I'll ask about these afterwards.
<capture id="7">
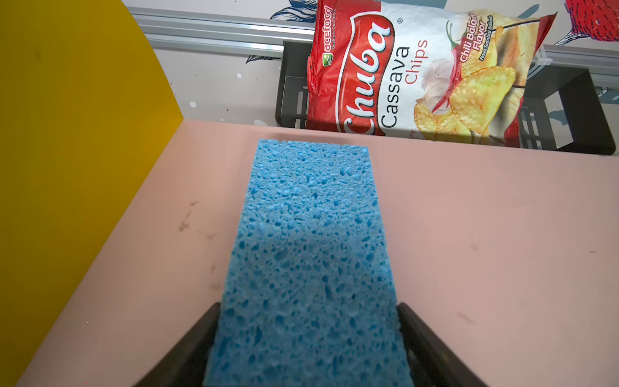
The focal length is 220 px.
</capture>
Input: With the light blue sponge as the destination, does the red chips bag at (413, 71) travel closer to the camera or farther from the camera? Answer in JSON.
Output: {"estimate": "closer"}
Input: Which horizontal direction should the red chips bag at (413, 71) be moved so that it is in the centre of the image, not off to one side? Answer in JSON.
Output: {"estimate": "left"}
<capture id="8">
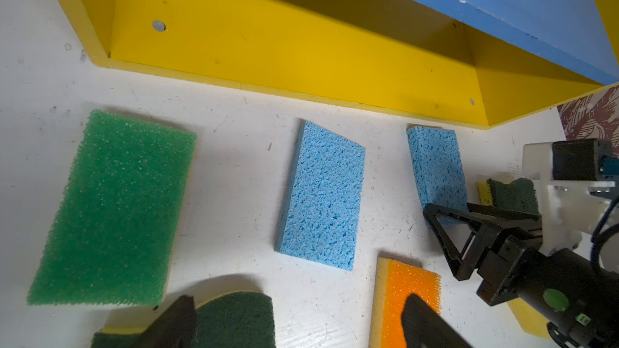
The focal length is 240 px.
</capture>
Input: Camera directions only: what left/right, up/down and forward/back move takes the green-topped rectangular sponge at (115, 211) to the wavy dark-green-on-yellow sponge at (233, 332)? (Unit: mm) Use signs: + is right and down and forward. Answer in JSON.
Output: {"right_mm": 74, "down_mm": 80, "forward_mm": 9}
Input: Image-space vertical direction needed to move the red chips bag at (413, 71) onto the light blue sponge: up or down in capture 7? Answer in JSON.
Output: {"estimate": "down"}
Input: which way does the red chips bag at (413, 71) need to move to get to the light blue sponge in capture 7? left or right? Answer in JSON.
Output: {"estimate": "left"}
